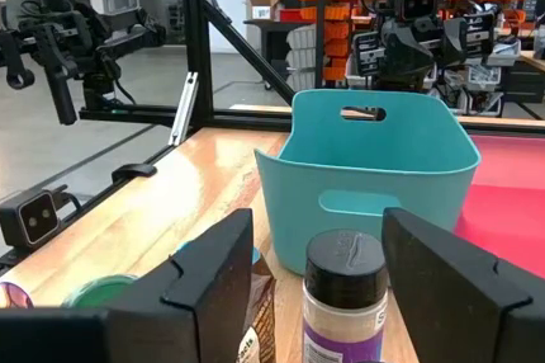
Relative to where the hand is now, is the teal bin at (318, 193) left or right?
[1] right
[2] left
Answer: [1]
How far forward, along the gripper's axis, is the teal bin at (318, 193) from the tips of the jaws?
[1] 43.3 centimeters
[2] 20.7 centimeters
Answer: [2]
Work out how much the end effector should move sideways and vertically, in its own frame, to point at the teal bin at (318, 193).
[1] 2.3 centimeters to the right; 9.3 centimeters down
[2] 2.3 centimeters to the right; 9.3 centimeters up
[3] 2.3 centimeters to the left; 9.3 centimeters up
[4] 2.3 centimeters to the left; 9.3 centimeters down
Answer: [1]
